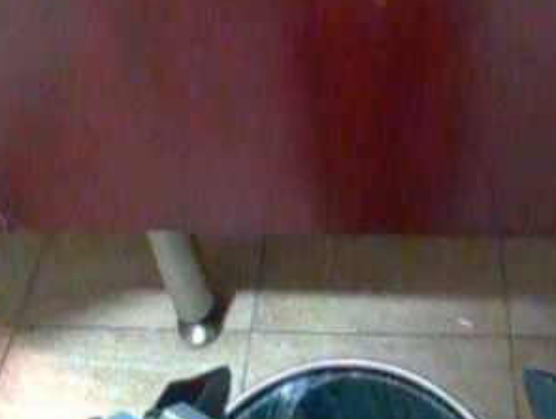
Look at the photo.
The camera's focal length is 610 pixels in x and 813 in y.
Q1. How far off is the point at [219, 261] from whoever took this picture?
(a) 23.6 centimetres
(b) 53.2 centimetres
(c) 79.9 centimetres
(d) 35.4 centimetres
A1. c

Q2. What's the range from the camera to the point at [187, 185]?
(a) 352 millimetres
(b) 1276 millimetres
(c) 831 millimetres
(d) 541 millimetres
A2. d

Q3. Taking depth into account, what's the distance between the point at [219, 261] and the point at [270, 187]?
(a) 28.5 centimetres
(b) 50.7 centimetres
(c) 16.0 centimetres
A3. a

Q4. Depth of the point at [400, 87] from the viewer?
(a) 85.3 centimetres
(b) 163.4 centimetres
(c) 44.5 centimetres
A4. c

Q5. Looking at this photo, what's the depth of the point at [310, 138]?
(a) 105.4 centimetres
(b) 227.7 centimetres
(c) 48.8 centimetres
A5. c

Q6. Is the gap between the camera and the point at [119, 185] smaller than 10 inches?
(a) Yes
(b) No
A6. b

